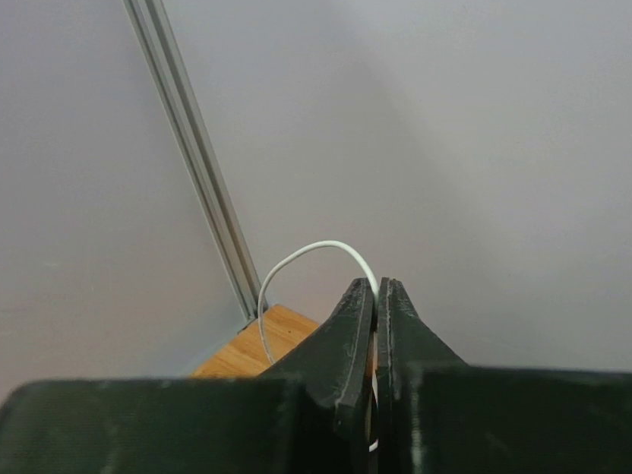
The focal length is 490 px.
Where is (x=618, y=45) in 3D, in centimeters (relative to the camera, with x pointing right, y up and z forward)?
(18.5, 11.8, 27.8)

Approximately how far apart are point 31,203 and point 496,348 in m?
0.531

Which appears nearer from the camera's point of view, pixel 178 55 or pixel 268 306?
pixel 178 55

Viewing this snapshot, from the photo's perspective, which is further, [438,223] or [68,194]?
[68,194]

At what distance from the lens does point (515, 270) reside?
0.422 m

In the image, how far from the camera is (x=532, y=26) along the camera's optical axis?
31.1cm

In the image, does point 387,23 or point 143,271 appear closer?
point 387,23

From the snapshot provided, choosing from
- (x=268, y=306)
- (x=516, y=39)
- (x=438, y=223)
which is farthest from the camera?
(x=268, y=306)

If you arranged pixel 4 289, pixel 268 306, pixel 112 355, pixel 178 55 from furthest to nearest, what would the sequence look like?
pixel 268 306
pixel 112 355
pixel 178 55
pixel 4 289

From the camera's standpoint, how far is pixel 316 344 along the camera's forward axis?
0.095m

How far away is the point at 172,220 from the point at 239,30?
0.949ft

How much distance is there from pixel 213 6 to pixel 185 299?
1.333 ft

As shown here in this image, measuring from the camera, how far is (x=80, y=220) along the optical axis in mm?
619

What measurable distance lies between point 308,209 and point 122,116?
0.253m

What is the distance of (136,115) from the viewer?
25.01 inches

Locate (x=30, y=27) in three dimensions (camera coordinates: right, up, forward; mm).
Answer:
(-292, 217, 541)

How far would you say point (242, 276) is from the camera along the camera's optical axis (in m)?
0.790

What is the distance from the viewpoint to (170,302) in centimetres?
72.9

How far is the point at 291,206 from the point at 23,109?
302 millimetres

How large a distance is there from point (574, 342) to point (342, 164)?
0.930ft

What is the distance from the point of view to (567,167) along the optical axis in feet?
1.119

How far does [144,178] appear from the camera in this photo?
2.171 feet

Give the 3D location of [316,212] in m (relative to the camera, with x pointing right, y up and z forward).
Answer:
(0.002, 0.029, 0.591)
